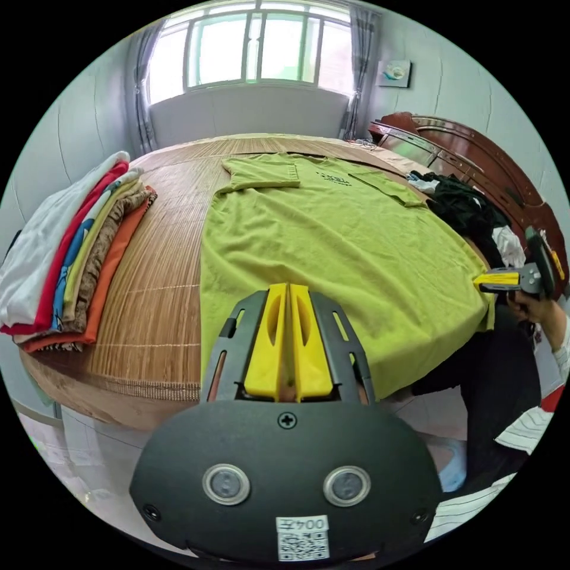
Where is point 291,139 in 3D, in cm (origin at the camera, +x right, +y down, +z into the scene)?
(3.4, -101.0, 85.1)

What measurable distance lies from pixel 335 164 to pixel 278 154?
210 millimetres

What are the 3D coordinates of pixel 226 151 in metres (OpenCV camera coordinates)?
(-0.257, -0.591, 0.543)

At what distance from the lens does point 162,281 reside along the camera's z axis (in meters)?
0.160

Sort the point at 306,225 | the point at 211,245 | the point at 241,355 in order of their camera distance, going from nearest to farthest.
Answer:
the point at 241,355 → the point at 211,245 → the point at 306,225

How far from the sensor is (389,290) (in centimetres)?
17.5

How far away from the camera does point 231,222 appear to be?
0.229 m

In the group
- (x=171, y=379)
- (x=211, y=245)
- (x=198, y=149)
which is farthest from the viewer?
(x=198, y=149)

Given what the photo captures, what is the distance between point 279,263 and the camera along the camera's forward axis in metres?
0.183

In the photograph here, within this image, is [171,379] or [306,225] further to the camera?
[306,225]

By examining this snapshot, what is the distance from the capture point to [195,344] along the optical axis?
0.415 ft

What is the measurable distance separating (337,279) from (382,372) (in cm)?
10.8

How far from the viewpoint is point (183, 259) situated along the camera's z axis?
0.597ft

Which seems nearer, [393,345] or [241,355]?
[241,355]

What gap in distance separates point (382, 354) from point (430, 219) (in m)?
0.457

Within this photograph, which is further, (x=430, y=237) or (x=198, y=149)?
(x=198, y=149)

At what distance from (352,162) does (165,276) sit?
2.696 ft

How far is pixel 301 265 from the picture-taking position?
0.183m

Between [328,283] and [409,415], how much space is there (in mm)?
825

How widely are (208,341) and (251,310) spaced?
0.061 m

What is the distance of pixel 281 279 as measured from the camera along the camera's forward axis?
174 mm

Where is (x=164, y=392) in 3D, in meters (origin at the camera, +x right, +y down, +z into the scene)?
(-0.098, 0.082, 0.098)

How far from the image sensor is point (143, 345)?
11.6 cm
